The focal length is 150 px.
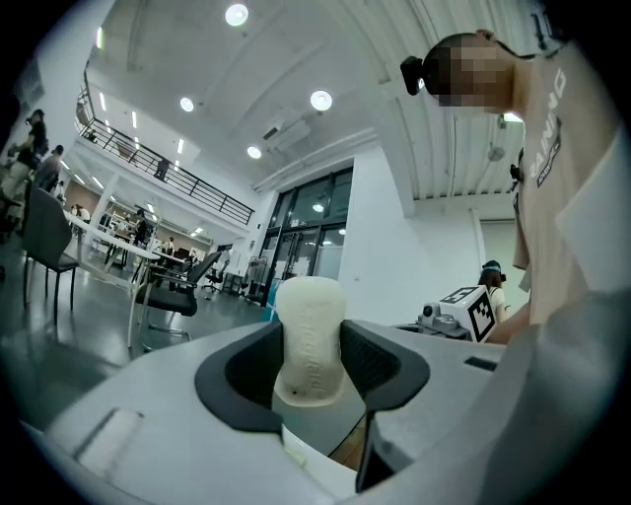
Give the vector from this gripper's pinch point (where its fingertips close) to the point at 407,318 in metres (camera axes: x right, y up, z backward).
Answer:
(1.390, -0.960, -1.763)

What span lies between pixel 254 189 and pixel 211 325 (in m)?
5.886

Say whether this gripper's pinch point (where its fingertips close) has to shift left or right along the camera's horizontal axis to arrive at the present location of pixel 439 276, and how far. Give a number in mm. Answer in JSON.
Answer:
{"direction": "right", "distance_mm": 1850}

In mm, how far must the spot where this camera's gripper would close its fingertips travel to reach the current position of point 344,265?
2780

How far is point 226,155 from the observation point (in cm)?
487.8

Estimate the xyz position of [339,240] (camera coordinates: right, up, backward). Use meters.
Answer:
(0.634, 0.225, -3.497)

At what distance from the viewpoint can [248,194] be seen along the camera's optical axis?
5.945m

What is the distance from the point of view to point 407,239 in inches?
88.69

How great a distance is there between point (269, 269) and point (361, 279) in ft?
9.702

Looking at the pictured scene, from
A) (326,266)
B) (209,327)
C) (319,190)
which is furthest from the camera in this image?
(319,190)

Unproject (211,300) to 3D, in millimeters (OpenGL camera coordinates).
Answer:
(-2404, -1206, -3042)

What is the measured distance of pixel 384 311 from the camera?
2117mm

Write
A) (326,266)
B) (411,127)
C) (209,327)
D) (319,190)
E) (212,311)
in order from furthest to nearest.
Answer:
(319,190), (326,266), (212,311), (209,327), (411,127)

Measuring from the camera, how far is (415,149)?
4.591 ft

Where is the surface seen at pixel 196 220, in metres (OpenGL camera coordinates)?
(-4.452, 1.120, -4.822)

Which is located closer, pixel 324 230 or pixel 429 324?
pixel 429 324

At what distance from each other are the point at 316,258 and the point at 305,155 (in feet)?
12.333

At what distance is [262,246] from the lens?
519.6 cm

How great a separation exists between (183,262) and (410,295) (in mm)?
3802

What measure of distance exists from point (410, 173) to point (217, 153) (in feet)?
21.146

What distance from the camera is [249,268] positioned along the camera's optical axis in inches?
178.94

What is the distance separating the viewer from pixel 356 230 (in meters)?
2.916

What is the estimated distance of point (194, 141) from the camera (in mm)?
3938

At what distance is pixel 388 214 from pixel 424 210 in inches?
25.23

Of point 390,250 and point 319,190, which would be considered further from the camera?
point 319,190

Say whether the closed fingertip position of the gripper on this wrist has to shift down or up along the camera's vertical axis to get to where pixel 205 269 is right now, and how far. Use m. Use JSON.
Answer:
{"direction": "down", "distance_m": 0.121}
